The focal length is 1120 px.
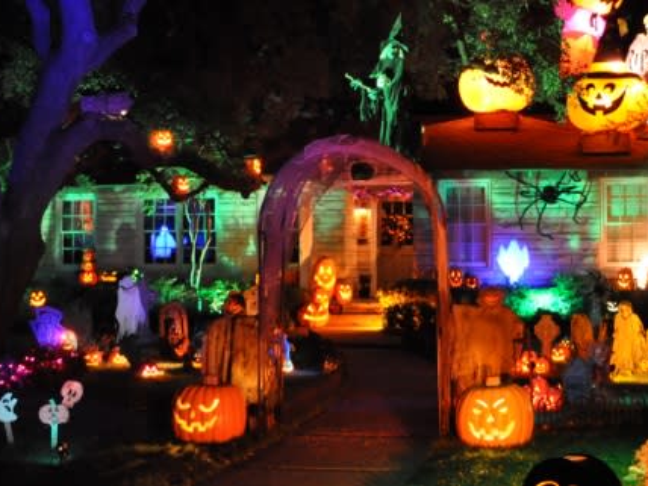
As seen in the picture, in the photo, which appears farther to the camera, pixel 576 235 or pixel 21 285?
pixel 576 235

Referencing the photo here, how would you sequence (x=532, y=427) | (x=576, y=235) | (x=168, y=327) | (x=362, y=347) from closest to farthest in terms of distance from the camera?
(x=532, y=427), (x=168, y=327), (x=362, y=347), (x=576, y=235)

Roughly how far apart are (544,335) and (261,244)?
544 cm

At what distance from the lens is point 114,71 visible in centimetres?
1842

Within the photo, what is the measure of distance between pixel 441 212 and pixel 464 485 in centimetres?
307

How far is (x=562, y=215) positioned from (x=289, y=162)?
14.3 meters

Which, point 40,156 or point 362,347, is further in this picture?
point 362,347

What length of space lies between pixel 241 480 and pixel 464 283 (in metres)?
14.6

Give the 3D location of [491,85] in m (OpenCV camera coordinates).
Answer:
(3.14, -2.96, 21.21)

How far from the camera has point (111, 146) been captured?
24710mm

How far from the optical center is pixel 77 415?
496 inches

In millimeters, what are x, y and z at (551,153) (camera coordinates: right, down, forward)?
(5107, -2005, 25359)

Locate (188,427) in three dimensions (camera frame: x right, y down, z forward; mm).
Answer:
(-1340, 1828, 10992)

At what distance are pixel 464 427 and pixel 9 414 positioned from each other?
4369 mm

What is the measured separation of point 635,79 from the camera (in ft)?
55.9

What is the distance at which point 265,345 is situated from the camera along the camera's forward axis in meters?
11.8

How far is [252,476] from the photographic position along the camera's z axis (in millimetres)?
9933

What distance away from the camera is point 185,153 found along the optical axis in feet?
57.1

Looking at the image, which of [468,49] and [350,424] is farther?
[468,49]

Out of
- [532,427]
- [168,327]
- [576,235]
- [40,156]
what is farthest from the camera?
[576,235]

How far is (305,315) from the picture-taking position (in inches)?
854

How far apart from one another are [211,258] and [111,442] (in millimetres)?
17610

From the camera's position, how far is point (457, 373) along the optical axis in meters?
11.4
